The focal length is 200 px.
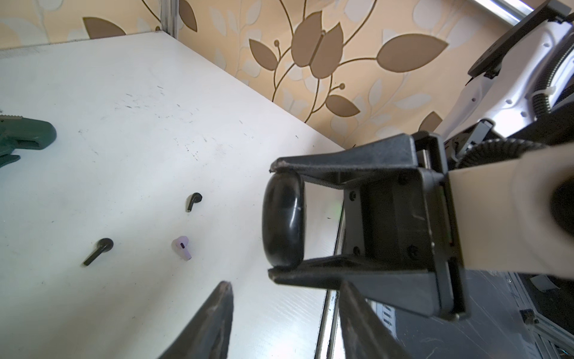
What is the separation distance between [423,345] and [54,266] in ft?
1.758

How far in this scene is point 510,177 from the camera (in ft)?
0.292

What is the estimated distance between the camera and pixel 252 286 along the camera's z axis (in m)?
0.294

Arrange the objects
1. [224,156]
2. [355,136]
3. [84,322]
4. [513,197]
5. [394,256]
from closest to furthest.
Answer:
[513,197]
[394,256]
[84,322]
[224,156]
[355,136]

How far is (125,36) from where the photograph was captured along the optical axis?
53.7cm

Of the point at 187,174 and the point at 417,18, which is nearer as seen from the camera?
the point at 187,174

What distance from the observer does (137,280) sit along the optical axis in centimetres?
24.6

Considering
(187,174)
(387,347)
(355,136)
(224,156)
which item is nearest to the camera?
(387,347)

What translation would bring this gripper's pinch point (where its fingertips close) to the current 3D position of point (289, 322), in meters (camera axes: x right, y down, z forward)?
(0.004, 0.140, 0.190)

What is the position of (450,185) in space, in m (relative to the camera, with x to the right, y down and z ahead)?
(0.097, 0.003, 0.118)

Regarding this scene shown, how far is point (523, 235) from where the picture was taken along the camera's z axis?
83 millimetres

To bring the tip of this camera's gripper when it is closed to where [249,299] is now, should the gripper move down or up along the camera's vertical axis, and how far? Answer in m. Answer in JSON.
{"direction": "down", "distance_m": 0.107}

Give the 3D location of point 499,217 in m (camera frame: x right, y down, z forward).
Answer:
(0.098, 0.016, 0.092)

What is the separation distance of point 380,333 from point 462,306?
73 millimetres

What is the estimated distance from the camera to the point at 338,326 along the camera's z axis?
1.010 feet

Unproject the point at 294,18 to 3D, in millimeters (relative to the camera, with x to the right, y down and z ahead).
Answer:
(23, -416, 555)

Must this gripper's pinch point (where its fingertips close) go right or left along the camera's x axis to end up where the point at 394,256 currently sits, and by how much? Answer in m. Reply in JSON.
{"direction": "right", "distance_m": 0.069}

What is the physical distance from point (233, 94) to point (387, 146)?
21.70 inches

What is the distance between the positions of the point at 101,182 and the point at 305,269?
0.348 meters

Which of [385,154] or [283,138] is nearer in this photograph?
[385,154]

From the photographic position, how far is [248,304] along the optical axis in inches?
10.97

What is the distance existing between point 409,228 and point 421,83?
22.58 inches

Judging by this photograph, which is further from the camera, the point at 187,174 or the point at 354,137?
the point at 354,137

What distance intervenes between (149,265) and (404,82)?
676mm

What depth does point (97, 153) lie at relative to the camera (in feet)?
1.051

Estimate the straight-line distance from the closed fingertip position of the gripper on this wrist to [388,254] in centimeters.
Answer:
7.8

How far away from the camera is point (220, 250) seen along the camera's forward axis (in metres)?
0.306
